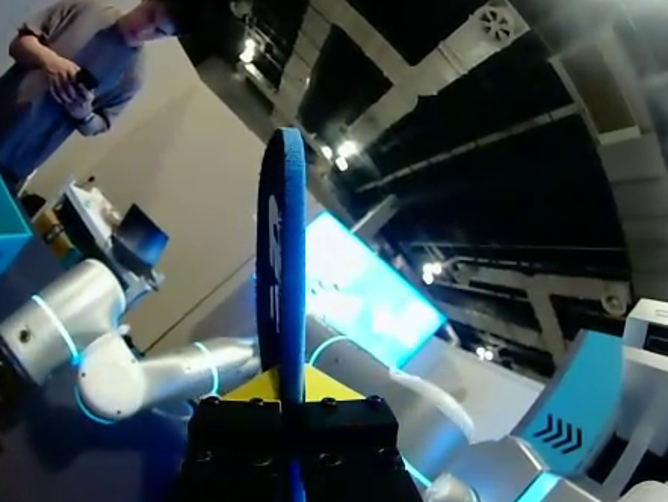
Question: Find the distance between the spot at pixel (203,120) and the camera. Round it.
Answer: around 2.2 m

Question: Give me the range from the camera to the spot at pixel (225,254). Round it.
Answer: around 2.2 m

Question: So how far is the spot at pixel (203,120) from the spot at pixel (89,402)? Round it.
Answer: around 2.4 m

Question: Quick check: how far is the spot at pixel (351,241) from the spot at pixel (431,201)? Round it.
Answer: around 4.8 m

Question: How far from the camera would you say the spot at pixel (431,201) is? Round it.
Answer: around 6.2 m

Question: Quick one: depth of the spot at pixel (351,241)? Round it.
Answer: around 1.9 m

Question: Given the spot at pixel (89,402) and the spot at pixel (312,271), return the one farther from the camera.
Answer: the spot at pixel (312,271)

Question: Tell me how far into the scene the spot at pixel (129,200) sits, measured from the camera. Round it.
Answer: around 2.1 m

